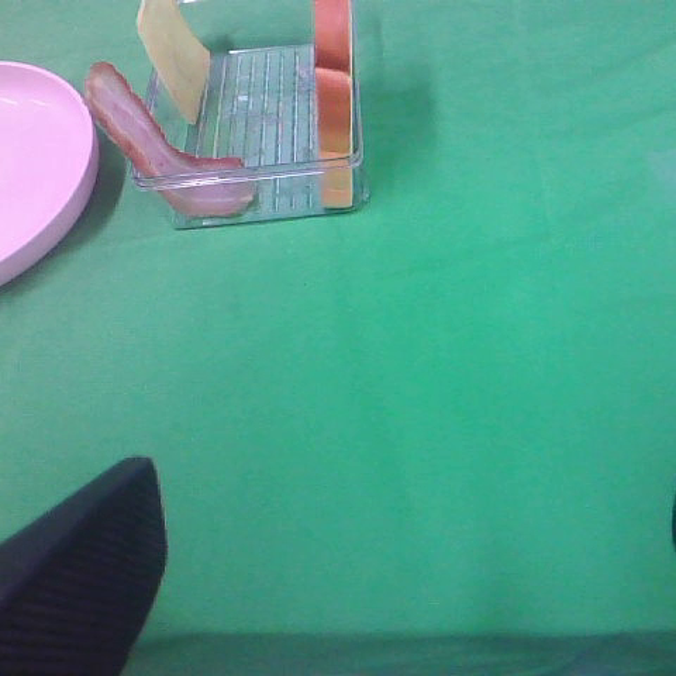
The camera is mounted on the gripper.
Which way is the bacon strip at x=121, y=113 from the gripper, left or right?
left
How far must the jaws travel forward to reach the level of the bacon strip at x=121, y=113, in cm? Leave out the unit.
30.5
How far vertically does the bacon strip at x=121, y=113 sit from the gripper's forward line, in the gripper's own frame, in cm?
up by 3.5
